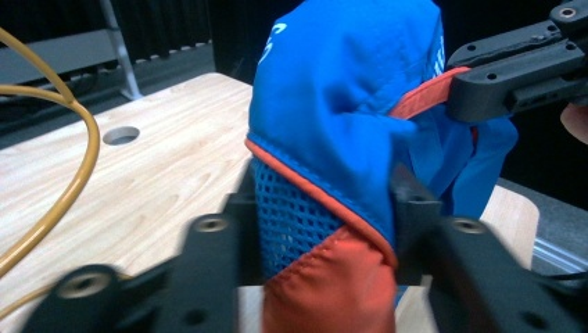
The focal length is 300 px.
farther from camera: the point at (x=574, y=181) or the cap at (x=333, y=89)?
The point at (x=574, y=181).

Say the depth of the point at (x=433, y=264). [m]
0.070 meters.

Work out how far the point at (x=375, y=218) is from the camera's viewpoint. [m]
0.071 meters.

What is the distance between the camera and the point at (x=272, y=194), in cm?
7.5 centimeters.

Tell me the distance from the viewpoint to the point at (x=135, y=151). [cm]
40.9 centimeters.

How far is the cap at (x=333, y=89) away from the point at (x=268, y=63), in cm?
2.4 centimeters.

